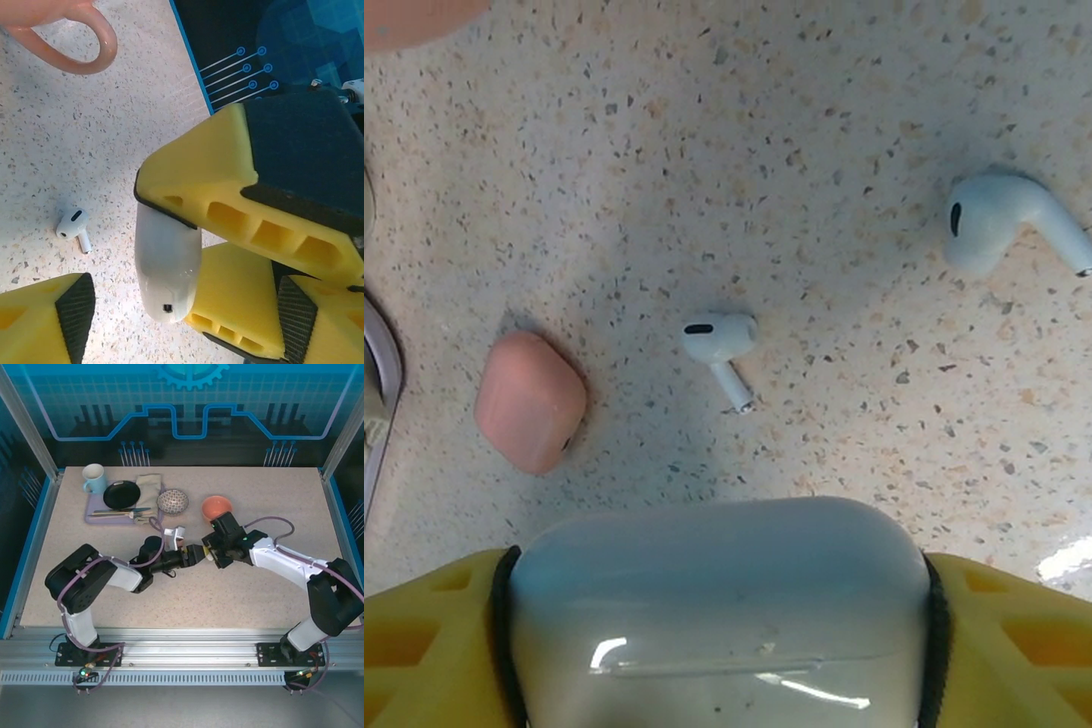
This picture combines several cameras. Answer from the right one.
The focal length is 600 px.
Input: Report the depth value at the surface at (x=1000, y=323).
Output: Its depth is about 14.0 centimeters.
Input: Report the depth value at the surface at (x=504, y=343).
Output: Its depth is about 22.1 centimeters.
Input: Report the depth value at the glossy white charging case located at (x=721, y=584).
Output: Its depth is about 7.2 centimeters.
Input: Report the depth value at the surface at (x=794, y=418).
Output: Its depth is about 18.2 centimeters.
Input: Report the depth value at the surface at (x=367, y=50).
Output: Its depth is about 13.6 centimeters.
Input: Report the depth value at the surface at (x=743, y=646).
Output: Its depth is about 7.0 centimeters.
